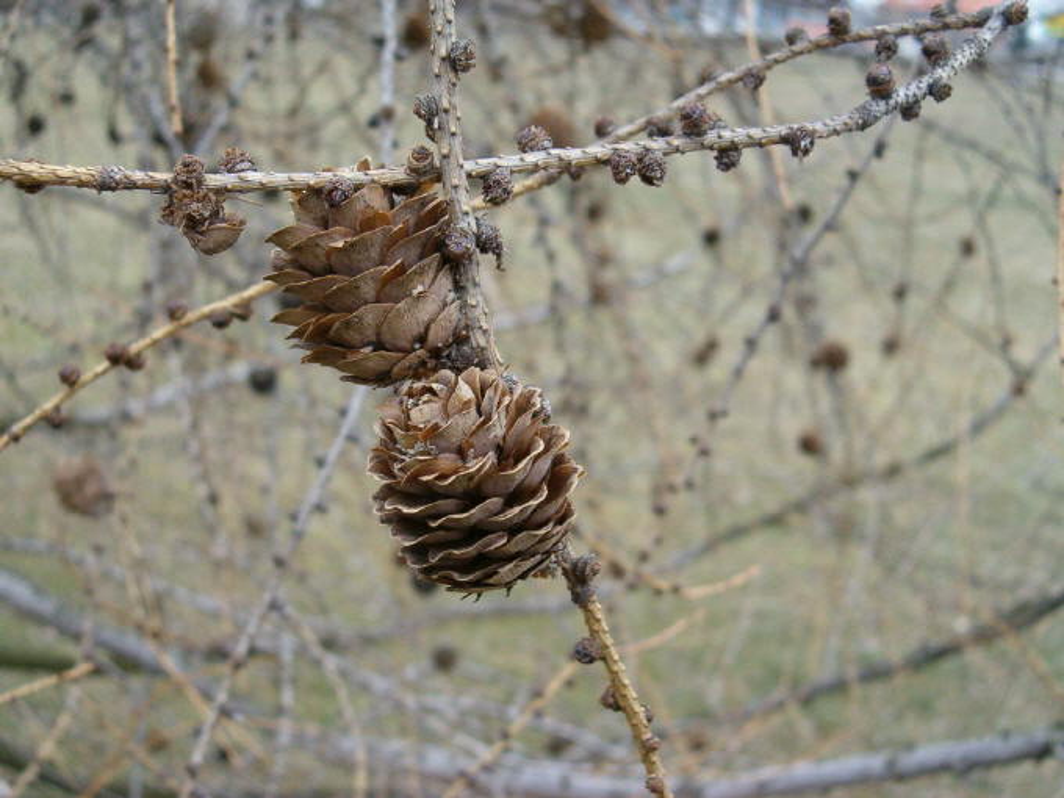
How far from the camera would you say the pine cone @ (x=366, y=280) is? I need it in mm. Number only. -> 232
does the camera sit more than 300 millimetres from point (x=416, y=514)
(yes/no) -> no
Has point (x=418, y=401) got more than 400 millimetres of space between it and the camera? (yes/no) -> no
